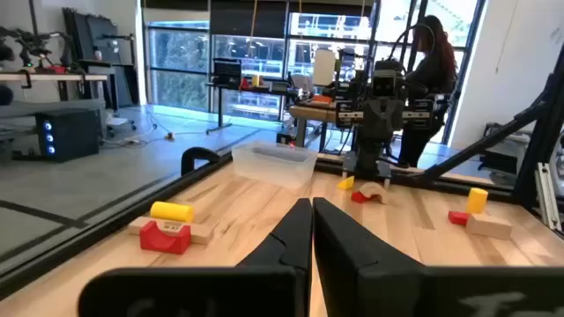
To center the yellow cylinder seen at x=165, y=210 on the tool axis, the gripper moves 203 millimetres to the left and 175 millimetres down.
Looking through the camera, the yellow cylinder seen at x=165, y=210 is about 457 millimetres away.
